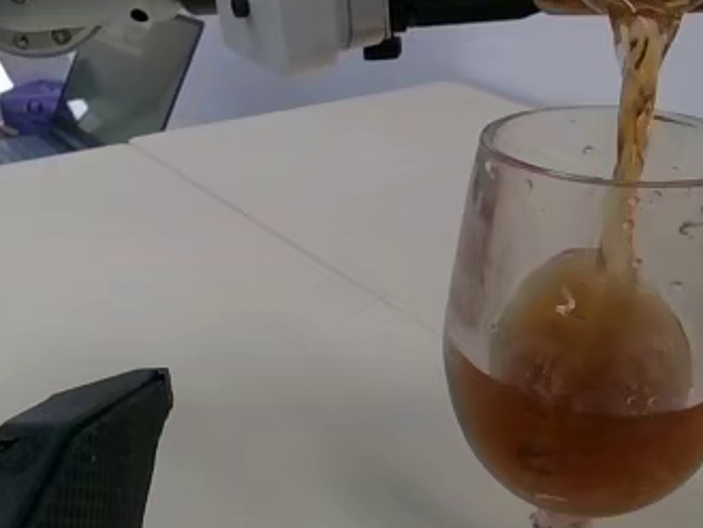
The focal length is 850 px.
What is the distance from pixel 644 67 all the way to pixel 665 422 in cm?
7.8

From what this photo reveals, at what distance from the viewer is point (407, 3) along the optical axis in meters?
0.219

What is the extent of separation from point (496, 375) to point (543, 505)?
0.037 m

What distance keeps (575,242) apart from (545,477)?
53mm

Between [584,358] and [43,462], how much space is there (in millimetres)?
122

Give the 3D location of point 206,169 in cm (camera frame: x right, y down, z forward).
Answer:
(-12.2, -7.9, 72.7)

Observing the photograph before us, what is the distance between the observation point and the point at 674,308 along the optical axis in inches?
6.60

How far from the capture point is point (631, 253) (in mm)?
164

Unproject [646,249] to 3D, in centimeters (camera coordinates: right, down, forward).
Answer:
(5.8, -0.3, 16.4)

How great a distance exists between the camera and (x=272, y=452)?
1.213 feet

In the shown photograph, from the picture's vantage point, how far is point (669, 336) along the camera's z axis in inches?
6.64

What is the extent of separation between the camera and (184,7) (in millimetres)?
243

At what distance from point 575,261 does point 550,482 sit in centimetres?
5.0

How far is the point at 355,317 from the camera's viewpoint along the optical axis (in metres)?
0.485

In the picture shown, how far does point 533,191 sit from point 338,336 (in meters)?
0.306

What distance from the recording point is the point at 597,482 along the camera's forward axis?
6.98 inches

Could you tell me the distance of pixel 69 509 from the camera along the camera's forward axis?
0.072m

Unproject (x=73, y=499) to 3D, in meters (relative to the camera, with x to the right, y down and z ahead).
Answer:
(-0.024, 0.021, 0.073)
